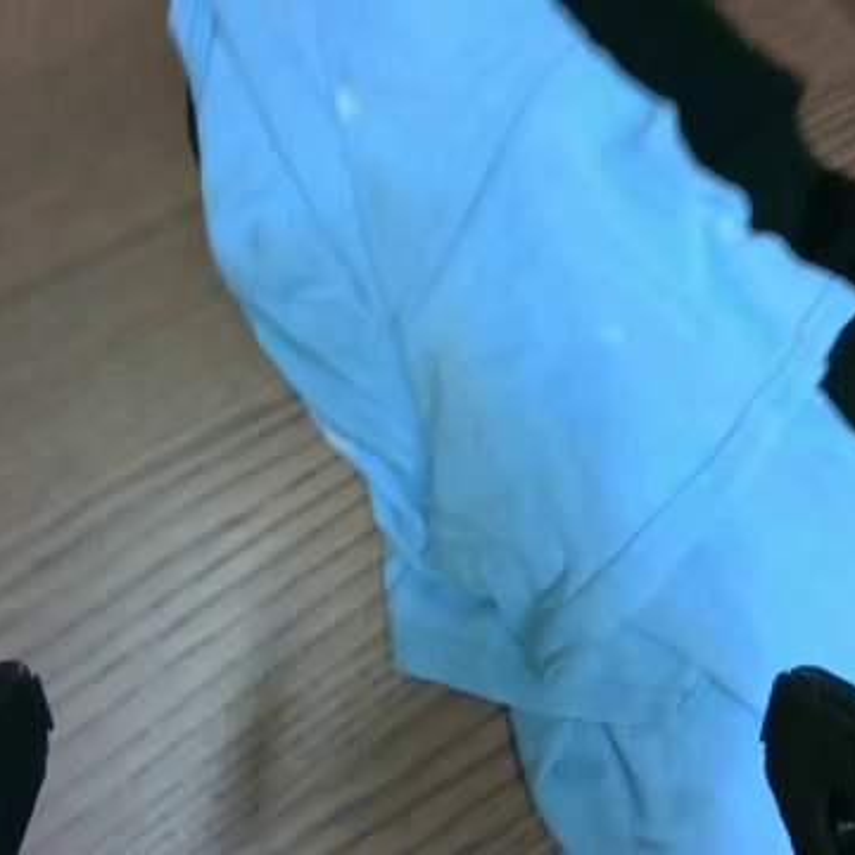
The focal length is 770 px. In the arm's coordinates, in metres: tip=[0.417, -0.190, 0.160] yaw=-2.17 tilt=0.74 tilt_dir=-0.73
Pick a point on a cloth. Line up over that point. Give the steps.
Cloth: at (545, 336)
Going straight down, the gripper lands at: (344, 679)
Gap right in the image ≈ 0.064 m
Gap up in the image ≈ 0.113 m
Image right, in the arm's axes = (cos(yaw), sin(yaw)) = (cos(-2.17), sin(-2.17)) = (-0.564, -0.826)
Image up, in the arm's axes = (-sin(yaw), cos(yaw)) = (0.826, -0.564)
Move = gap right * image right + gap up * image up = 0.064 * (-0.564, -0.826) + 0.113 * (0.826, -0.564) = (0.057, -0.117) m
New position = tip + move = (0.417, -0.190) + (0.057, -0.117) = (0.474, -0.307) m
Length of the move = sqrt(0.057^2 + (-0.117)^2) = 0.130 m
Lined up to begin with (within 0.02 m)? 0.130 >= 0.02, so no
